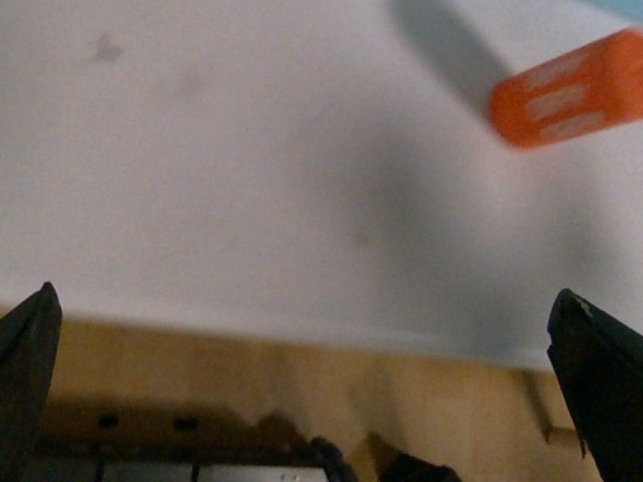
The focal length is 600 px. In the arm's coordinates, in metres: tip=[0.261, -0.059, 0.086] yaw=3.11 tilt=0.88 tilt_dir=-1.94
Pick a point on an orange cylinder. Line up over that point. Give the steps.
Orange cylinder: pixel (615, 81)
Spot straight below the gripper: (98, 324)
Error right in the image ≈ 0.219 m
Error up in the image ≈ 0.117 m
Image right, in the arm's axes = (cos(yaw), sin(yaw)) = (cos(3.11), sin(3.11)) = (-1.000, 0.032)
Image up, in the arm's axes = (-sin(yaw), cos(yaw)) = (-0.032, -1.000)
Move = error right × image right + error up × image up = 0.219 × (-1.000, 0.032) + 0.117 × (-0.032, -1.000) = (-0.223, -0.110) m
Goal = tip + move = (0.261, -0.059) + (-0.223, -0.110) = (0.038, -0.169) m
Distance to move = √((-0.223)² + (-0.110)²) = 0.249 m
Lined up before the move (within 0.02 m)? 0.249 ≥ 0.02, so no
